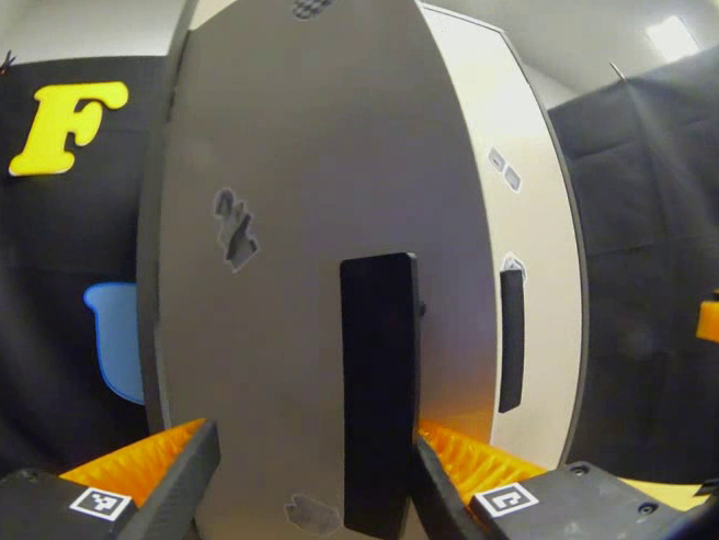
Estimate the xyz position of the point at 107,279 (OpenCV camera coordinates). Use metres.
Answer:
(-0.566, 0.031, 0.649)

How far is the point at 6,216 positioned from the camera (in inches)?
19.44

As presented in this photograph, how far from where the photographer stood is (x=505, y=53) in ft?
1.505

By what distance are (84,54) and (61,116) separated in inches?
12.42

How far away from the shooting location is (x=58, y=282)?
0.580 meters

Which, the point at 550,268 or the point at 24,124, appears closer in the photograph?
the point at 550,268

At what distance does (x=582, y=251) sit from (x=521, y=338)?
28.3 centimetres

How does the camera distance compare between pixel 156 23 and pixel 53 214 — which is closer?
pixel 53 214

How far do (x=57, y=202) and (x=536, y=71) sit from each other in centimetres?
311.5

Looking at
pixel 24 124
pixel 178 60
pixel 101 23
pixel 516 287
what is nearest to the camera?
pixel 516 287

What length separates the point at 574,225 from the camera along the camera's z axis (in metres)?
0.411

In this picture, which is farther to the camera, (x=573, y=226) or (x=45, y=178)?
(x=45, y=178)

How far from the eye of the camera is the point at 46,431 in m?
0.504

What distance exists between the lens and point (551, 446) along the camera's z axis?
35.5 centimetres

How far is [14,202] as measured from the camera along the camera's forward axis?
20.04 inches

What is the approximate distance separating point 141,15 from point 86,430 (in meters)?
1.516

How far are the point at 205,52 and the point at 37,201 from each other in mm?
650

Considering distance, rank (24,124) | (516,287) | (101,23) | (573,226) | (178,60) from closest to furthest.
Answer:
(516,287) → (178,60) → (573,226) → (24,124) → (101,23)

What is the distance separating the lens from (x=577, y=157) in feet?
3.303

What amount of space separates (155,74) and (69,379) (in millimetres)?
966

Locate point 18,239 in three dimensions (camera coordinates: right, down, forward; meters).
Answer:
(-0.775, -0.071, 0.517)

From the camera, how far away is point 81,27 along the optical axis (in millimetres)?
614

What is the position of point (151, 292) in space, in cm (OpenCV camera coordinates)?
(-19.7, 2.7, 29.3)
